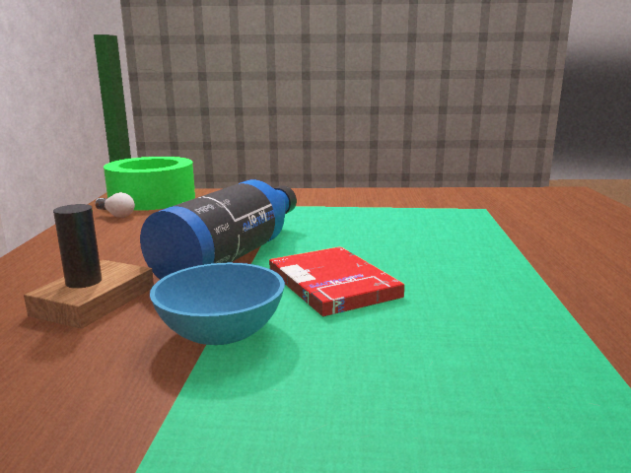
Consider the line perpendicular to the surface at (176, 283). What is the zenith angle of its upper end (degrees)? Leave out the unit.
73
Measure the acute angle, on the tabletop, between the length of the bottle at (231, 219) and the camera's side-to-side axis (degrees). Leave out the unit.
63
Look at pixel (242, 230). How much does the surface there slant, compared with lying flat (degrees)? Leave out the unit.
81
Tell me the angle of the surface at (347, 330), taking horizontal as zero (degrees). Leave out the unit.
0
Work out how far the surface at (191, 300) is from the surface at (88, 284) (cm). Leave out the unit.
8.2
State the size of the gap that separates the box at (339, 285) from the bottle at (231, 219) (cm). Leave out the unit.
2.5
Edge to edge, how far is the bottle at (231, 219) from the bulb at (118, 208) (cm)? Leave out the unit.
15.1
